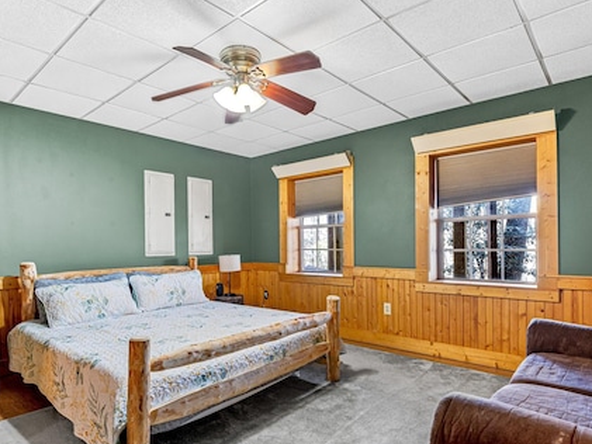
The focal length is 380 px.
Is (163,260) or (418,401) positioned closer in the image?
(418,401)

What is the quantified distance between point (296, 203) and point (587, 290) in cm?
354

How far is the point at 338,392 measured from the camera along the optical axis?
3.07 meters

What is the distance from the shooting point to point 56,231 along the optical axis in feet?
13.0

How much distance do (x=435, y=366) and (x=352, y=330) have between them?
1175 mm

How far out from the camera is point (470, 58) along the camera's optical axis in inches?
122

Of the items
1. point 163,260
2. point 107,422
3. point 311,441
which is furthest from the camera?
point 163,260

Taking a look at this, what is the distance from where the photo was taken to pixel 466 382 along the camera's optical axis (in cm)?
334

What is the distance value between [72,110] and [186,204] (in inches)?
67.1

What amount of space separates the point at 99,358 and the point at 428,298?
10.8 ft

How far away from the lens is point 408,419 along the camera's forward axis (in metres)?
2.61

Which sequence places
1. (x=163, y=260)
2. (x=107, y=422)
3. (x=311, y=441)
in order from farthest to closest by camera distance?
1. (x=163, y=260)
2. (x=311, y=441)
3. (x=107, y=422)

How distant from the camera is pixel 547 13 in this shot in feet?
8.35

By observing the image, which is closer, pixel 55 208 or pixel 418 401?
pixel 418 401

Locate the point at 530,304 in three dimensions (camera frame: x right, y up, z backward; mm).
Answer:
(2166, -779, -3557)

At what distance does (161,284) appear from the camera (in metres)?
4.10

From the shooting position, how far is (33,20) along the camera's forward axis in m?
2.43

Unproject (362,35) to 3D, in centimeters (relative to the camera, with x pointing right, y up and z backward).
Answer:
(43, 123, -273)

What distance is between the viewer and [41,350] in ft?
8.88

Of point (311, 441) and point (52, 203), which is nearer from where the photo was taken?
point (311, 441)

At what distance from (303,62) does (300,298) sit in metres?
3.59

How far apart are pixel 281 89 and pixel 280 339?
181cm

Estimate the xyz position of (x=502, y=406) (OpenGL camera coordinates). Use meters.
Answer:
(0.67, -0.60, -1.20)
